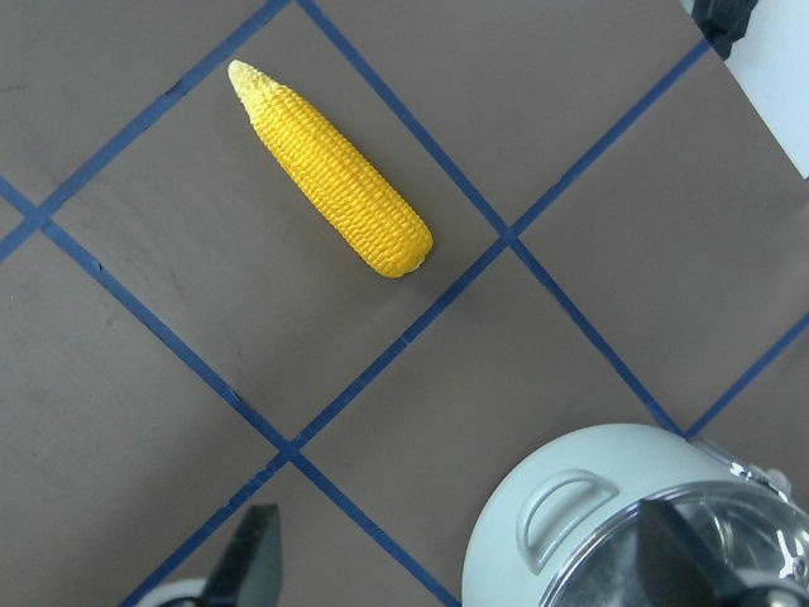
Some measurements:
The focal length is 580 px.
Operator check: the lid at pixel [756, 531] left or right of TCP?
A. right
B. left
A.

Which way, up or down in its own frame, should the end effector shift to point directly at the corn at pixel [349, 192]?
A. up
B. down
A.

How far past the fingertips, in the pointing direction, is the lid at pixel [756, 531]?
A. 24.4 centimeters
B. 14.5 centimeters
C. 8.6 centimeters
A.

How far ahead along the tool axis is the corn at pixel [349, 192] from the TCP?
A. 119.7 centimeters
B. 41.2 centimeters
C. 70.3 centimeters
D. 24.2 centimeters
D.

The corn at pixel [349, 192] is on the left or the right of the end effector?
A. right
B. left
B.

